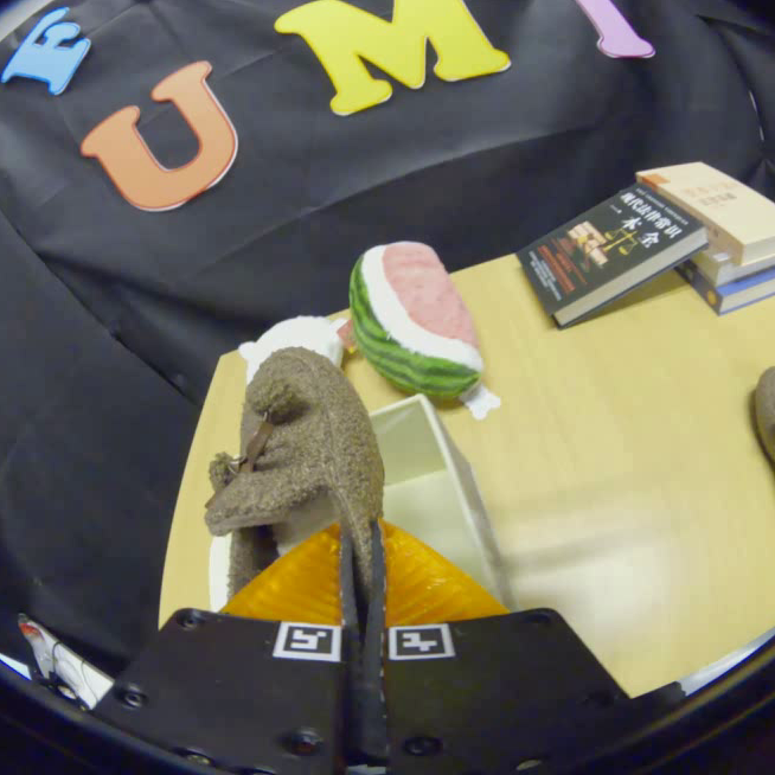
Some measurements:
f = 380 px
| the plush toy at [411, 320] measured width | 0.14 metres. |
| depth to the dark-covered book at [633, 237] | 0.42 metres. |
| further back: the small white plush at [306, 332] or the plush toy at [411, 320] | The small white plush. |
